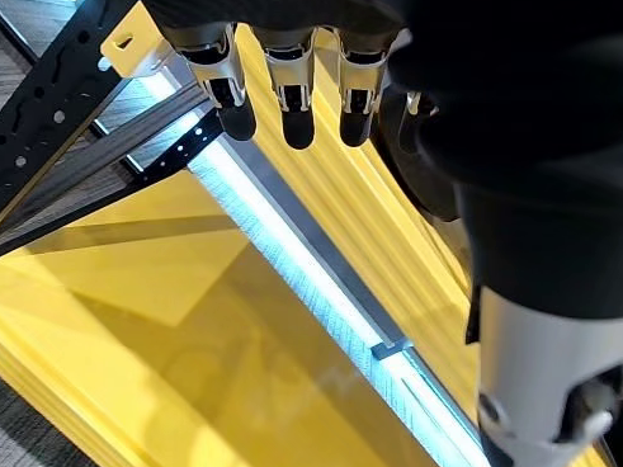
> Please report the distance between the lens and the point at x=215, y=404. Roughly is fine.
~51 cm.
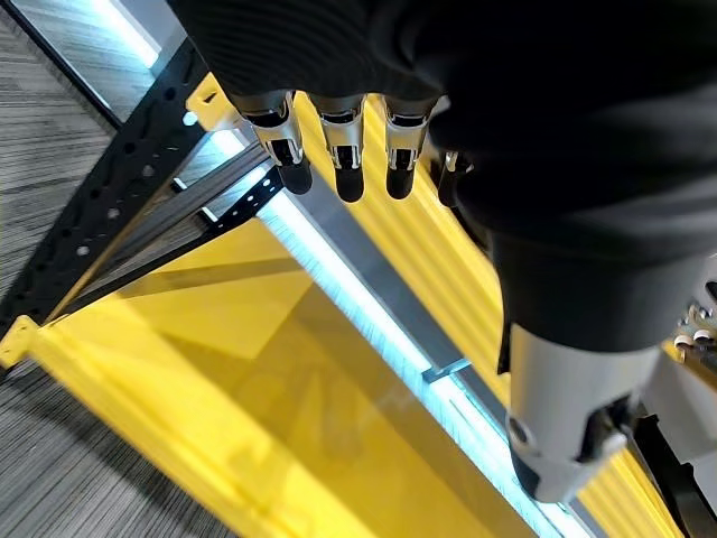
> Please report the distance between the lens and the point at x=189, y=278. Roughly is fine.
~49 cm.
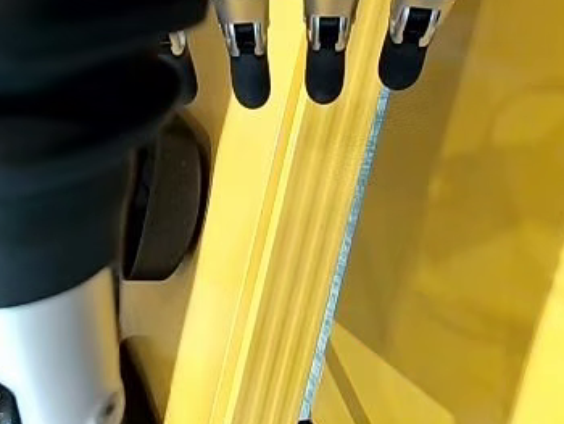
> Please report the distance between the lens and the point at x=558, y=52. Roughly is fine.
~52 cm.
